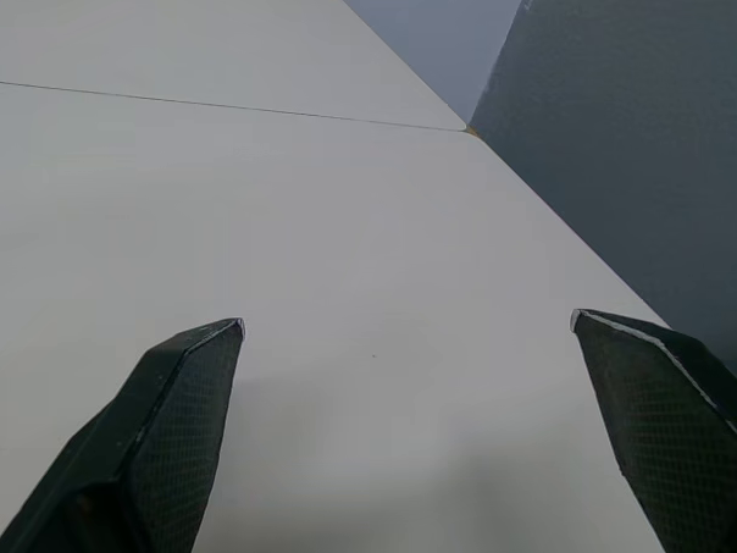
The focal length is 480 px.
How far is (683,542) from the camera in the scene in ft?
0.223

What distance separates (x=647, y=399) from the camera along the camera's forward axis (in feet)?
0.250

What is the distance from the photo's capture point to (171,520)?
0.217ft

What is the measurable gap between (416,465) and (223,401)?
0.062 metres

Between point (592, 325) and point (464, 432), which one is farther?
point (464, 432)

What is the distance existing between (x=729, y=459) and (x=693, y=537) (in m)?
0.015

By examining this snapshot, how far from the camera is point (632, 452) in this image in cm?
8.1

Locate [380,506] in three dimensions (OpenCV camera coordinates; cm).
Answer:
(0.3, 5.7, 11.7)

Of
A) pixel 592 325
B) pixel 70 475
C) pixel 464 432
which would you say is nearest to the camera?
pixel 70 475

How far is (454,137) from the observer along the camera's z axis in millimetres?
334

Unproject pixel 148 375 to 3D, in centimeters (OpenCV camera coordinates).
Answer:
(-3.2, 1.4, 6.9)

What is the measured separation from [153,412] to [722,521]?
75 millimetres

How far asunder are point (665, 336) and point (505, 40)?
0.913 meters

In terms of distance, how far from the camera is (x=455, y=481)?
0.127 metres

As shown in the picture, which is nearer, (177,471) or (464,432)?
(177,471)

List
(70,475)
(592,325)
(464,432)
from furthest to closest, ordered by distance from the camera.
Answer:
(464,432) > (592,325) > (70,475)

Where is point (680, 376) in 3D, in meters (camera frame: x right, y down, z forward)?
(0.045, 0.014, 0.068)

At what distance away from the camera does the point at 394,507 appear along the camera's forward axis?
11.9cm

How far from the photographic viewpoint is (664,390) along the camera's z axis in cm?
7.2

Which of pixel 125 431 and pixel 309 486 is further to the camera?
pixel 309 486

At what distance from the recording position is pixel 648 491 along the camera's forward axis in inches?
2.99

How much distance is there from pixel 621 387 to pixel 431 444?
6.4 cm

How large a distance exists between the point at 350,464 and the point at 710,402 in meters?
0.085
